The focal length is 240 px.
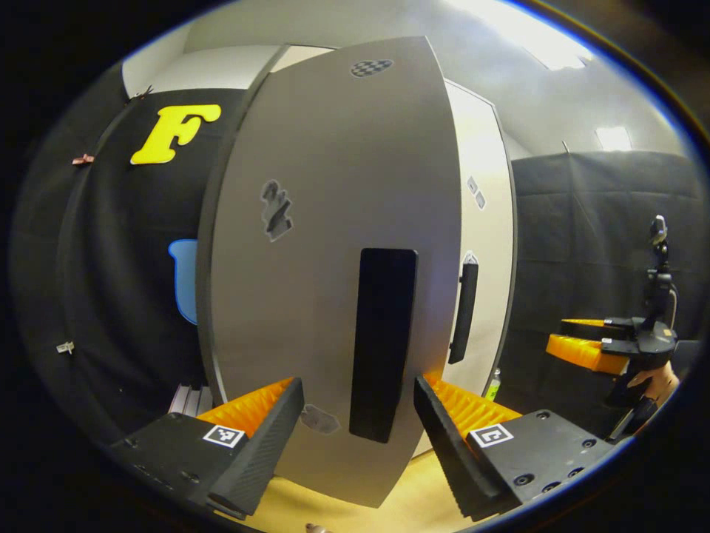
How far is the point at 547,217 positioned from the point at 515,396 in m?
1.107

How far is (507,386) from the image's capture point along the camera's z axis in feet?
3.004

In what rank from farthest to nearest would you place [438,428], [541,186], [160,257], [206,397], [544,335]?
[541,186], [544,335], [160,257], [206,397], [438,428]

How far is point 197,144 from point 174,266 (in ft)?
1.568

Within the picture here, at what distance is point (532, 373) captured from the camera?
838 mm

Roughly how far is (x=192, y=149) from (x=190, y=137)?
0.064 meters

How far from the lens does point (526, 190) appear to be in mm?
1051

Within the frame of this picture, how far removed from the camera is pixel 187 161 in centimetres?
56.9

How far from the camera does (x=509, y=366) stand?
37.31 inches

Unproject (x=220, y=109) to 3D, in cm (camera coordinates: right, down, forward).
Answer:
(-51.6, -67.9, 59.8)

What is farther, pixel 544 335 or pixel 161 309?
pixel 544 335

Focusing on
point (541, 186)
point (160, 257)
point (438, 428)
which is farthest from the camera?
point (541, 186)

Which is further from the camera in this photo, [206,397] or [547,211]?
[547,211]

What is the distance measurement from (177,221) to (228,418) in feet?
2.444

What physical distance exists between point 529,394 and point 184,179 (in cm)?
181.8

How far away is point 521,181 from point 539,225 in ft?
1.121

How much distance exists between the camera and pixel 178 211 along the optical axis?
1.893 feet

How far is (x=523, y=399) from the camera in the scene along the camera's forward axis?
813 mm

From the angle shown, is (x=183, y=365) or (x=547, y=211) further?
(x=547, y=211)

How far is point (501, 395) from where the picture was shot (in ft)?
3.022

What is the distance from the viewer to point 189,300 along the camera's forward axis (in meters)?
0.615

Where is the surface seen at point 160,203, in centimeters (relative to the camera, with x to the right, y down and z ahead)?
(-61.9, -22.8, 53.6)

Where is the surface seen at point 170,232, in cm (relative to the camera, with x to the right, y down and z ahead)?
(-57.6, -12.1, 56.8)
